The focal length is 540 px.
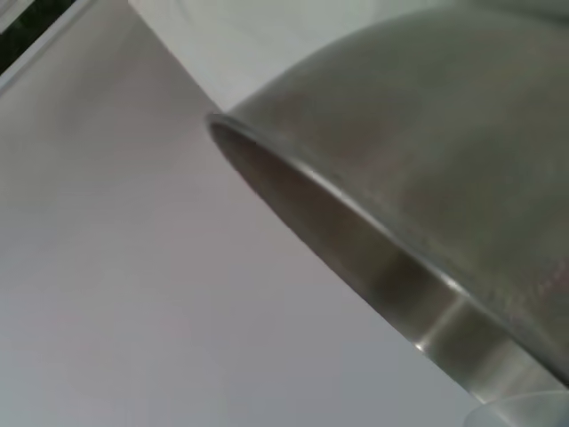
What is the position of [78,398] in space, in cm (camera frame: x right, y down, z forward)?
(-20.5, 18.7, 56.1)

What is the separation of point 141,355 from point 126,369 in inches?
0.80

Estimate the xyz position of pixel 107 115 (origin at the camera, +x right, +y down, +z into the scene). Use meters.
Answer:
(-0.236, -0.139, 0.749)

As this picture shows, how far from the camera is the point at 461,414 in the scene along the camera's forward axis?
422 mm

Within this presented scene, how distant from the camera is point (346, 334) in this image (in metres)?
0.50

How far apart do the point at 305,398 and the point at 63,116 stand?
0.54 metres

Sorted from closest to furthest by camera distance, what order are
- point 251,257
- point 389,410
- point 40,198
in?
point 389,410
point 251,257
point 40,198

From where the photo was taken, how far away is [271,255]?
559 mm

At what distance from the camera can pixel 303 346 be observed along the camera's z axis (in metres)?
0.50

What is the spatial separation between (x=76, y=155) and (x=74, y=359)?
286 millimetres

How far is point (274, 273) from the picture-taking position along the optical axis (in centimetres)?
54.8

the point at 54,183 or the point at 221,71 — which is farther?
the point at 54,183

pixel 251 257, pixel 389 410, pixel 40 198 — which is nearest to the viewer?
pixel 389 410

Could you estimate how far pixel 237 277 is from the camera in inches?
22.15

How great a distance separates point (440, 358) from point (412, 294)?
3.8 centimetres

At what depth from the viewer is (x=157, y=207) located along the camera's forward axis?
0.65 meters

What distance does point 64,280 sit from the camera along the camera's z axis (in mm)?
650

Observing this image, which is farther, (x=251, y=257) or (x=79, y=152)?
(x=79, y=152)

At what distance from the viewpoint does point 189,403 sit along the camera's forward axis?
511 millimetres

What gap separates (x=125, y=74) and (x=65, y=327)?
362mm

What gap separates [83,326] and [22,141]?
1.097 ft

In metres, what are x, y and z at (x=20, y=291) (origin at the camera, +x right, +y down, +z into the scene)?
(-0.315, 0.092, 0.667)

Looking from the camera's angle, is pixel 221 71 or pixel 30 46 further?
pixel 30 46
